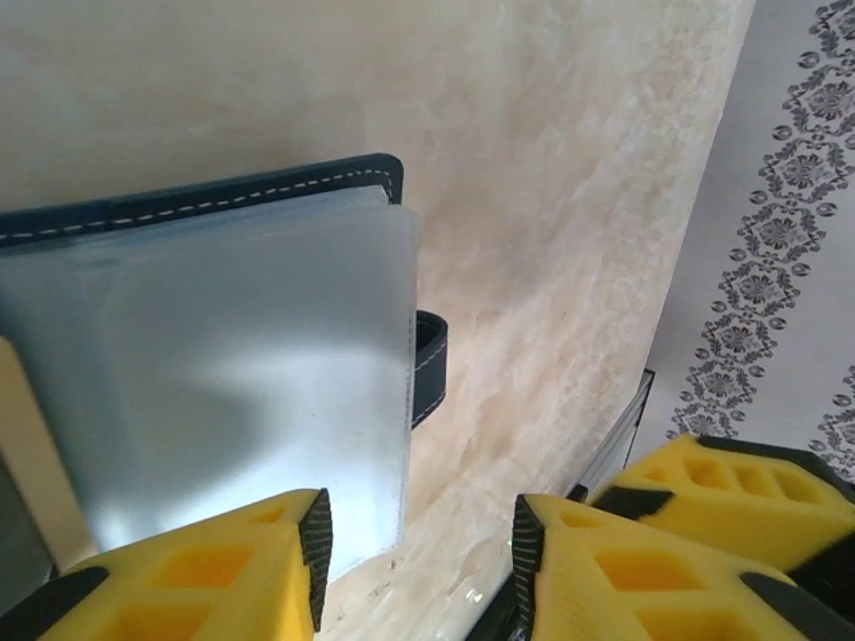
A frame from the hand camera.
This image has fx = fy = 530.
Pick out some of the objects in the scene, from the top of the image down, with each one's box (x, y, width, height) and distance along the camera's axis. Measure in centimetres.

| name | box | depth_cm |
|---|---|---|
| blue card holder | [0, 154, 448, 394] | 6.9 |
| beige and gray object | [0, 338, 98, 232] | 7.3 |

